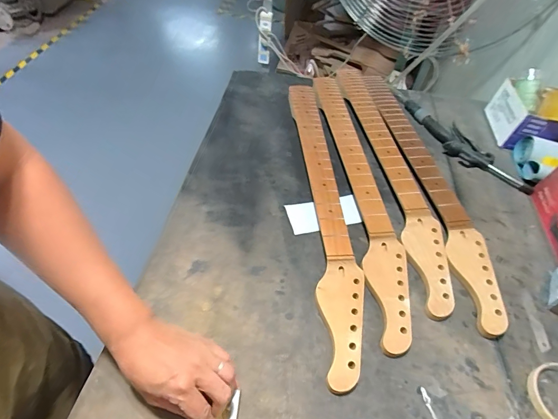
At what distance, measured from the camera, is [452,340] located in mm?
485

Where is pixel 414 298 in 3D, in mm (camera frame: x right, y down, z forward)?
(205, 135, 518)

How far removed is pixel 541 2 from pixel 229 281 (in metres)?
1.084

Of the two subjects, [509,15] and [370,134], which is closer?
[370,134]

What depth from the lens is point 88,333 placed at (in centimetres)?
78.8

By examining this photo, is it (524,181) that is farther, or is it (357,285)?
(524,181)

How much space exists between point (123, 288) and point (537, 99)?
0.871 m

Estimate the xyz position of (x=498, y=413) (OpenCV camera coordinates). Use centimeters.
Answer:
(27.3, 25.5, 43.0)

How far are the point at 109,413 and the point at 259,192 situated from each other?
39.4 cm

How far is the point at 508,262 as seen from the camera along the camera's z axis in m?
0.573

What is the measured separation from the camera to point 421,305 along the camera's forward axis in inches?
20.09

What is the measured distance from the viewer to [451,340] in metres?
0.484

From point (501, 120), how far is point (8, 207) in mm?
903

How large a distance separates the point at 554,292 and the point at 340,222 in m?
0.332

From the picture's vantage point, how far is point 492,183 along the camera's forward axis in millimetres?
680

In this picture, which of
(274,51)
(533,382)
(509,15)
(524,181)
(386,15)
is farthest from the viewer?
(274,51)

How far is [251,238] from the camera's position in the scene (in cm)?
57.2

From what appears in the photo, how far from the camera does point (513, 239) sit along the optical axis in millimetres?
602

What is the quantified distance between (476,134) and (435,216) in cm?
33.8

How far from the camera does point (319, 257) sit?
55.8cm

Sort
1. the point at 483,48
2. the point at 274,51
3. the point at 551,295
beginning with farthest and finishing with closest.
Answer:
1. the point at 274,51
2. the point at 483,48
3. the point at 551,295

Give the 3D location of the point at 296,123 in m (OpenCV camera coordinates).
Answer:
(0.038, -0.190, 0.748)

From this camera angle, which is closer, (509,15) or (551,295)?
(551,295)
